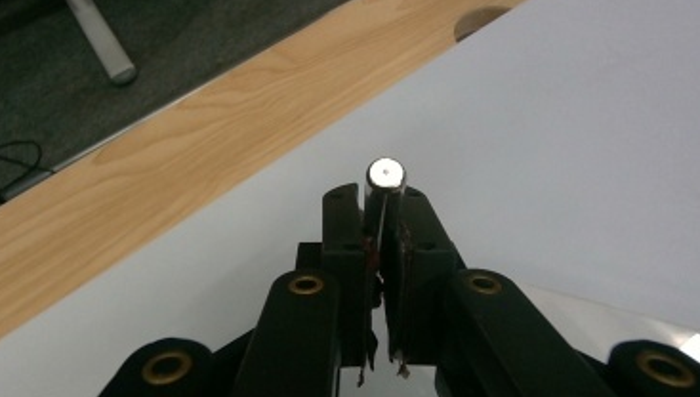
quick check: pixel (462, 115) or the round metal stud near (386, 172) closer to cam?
The round metal stud near (386, 172).
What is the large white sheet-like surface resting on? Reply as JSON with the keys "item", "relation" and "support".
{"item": "white sheet-like surface", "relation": "on", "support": "wooden tabletop"}
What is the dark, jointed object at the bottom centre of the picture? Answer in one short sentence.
It is a black robot gripper.
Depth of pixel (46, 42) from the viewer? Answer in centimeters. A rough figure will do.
About 125 cm.
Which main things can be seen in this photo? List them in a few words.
Gripper, shiny metal cylinder, white surface, wooden table edge, dark carpet, metal leg, black cable
